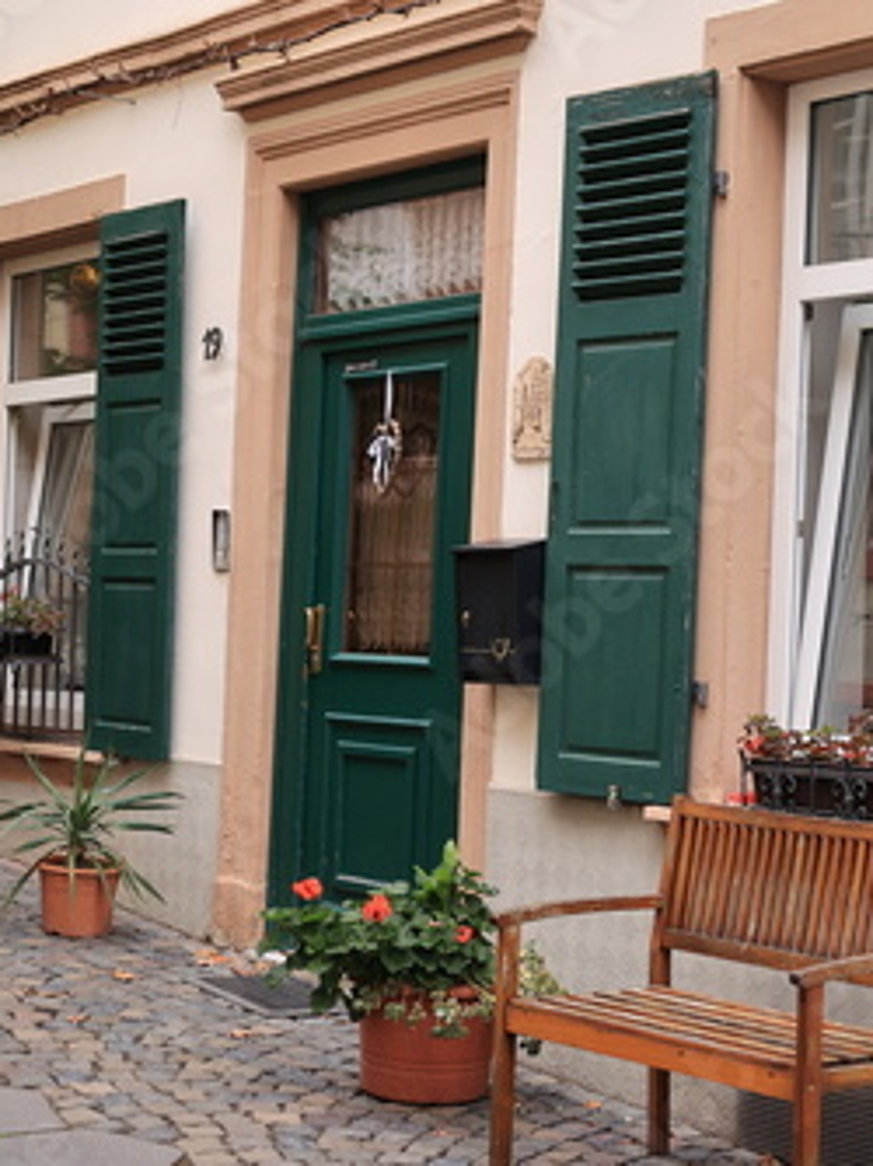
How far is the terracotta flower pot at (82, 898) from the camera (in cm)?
746.1
